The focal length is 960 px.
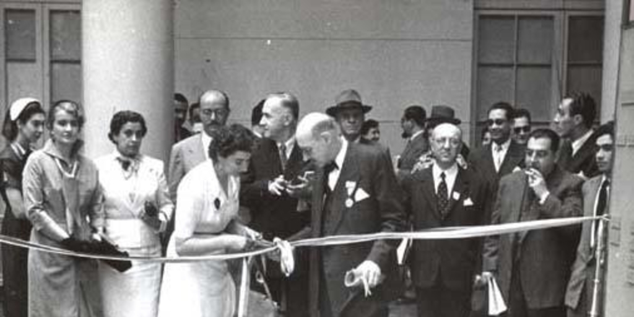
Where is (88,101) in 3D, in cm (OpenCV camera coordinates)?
(-229, -57, 961)

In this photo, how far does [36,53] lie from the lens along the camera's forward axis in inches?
480

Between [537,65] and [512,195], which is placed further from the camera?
[537,65]

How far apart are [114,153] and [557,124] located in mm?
3904

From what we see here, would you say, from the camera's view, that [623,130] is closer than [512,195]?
Yes

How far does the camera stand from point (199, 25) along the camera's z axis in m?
12.0

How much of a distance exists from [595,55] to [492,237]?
229 inches

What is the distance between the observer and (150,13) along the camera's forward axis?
9.50 m

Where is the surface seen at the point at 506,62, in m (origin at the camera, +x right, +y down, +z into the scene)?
(2.44, -1.24, 12.35)

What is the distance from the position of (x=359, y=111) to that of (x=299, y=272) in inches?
76.5

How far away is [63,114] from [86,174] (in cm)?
45

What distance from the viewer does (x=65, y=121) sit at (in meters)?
6.50

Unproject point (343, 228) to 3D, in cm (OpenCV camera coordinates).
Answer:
(17, 45, 616)

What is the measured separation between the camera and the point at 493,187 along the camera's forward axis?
7.46 m

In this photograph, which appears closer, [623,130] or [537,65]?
[623,130]

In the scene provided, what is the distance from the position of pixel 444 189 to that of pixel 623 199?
7.05 feet

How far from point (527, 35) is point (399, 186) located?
6.38 metres

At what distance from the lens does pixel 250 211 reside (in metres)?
7.21

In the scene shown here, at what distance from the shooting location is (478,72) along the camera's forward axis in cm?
1235

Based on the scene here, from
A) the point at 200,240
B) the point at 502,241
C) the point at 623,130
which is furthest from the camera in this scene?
the point at 502,241

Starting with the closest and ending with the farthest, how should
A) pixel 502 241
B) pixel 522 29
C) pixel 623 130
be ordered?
pixel 623 130
pixel 502 241
pixel 522 29

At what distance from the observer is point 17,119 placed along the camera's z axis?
736 centimetres

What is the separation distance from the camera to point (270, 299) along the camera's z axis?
620 cm
